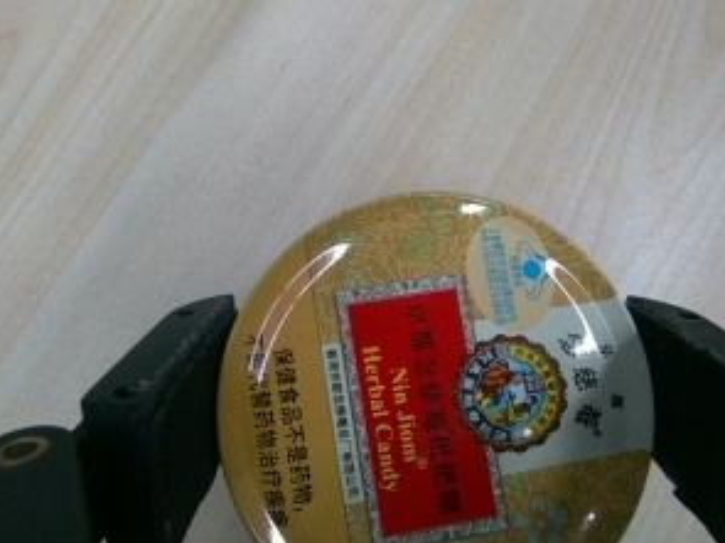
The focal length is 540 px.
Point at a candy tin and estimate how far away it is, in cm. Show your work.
Pixel: (436, 394)
Edges: (222, 390), (650, 390)
Apparent span = 650 - 222 = 428 px
Physical span: about 6.2 cm
Distance = focal length * physical span / apparent span = 540 * 6.2 / 428 = 7.8 cm
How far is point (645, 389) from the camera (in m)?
0.078
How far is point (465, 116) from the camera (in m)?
0.145
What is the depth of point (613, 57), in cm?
15.0
